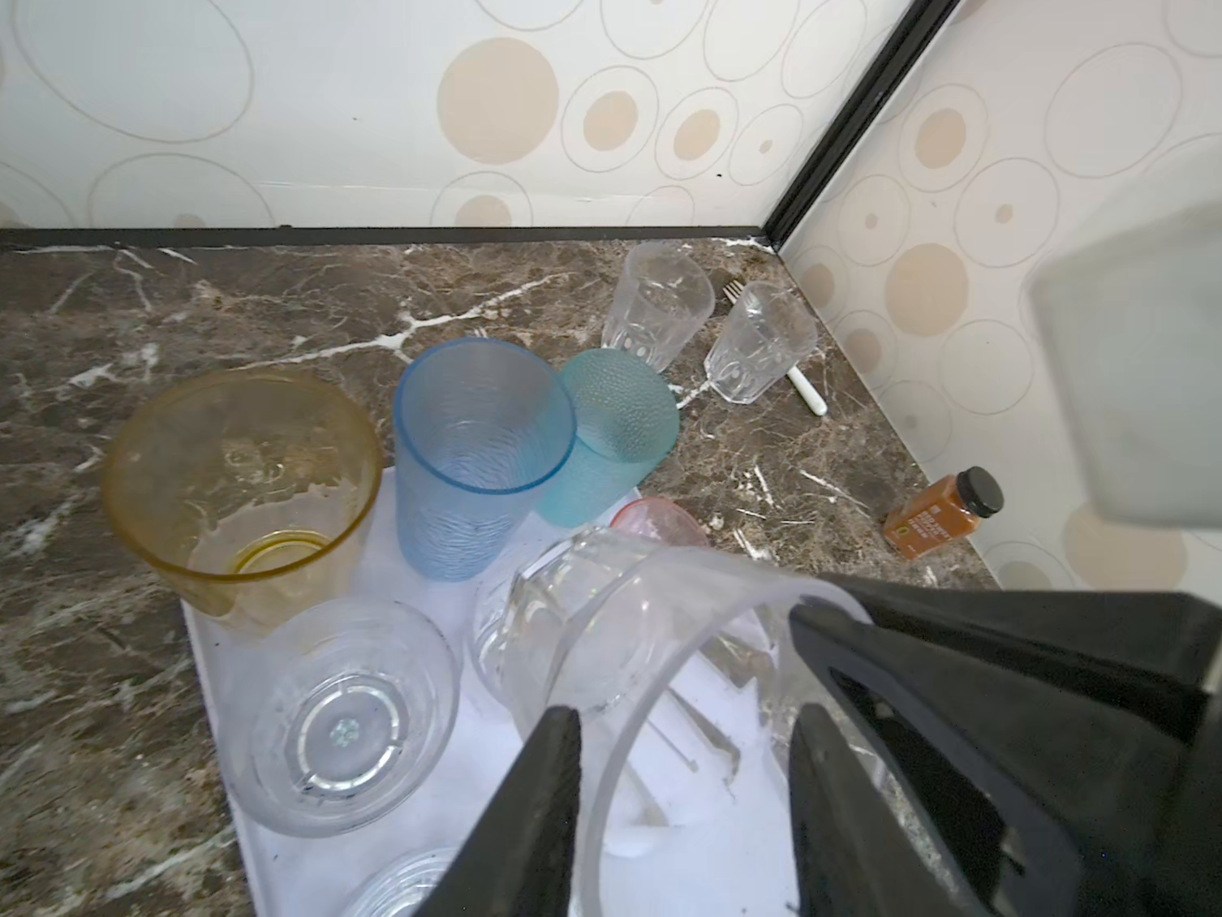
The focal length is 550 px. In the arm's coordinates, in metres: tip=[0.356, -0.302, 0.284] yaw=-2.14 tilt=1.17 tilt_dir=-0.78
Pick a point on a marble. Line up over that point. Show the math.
Marble: at (68, 803)
Going straight down, the gripper lands at: (441, 838)
Gap right in the picture ≈ -0.157 m
Gap up in the picture ≈ 0.009 m
Picture right, in the arm's axes = (cos(yaw), sin(yaw)) = (cos(-2.14), sin(-2.14)) = (-0.539, -0.842)
Picture up, in the arm's axes = (-sin(yaw), cos(yaw)) = (0.842, -0.539)
Move = gap right · picture right + gap up · picture up = -0.157 · (-0.539, -0.842) + 0.009 · (0.842, -0.539) = (0.092, 0.127) m
Goal = tip + move = (0.356, -0.302) + (0.092, 0.127) = (0.448, -0.175) m
Length of the move = √(0.092² + 0.127²) = 0.157 m
Lined up to begin with (within 0.02 m)? 0.157 ≥ 0.02, so no
